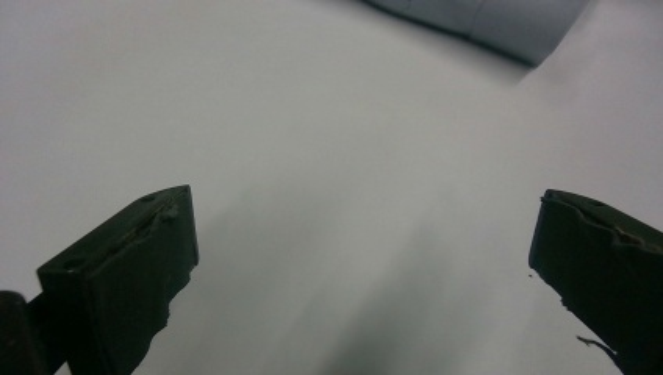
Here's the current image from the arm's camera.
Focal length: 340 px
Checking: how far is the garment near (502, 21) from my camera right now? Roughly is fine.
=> 0.22 m.
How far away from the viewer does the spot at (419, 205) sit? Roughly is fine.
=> 0.18 m.
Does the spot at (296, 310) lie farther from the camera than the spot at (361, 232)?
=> No.
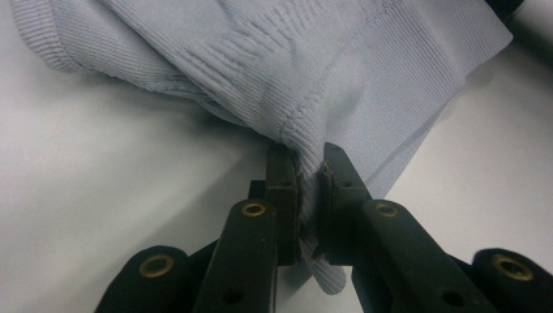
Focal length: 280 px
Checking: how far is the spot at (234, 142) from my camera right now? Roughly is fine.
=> 0.13 m.
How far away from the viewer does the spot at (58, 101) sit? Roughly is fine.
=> 0.12 m.
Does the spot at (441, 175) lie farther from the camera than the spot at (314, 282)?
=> Yes.
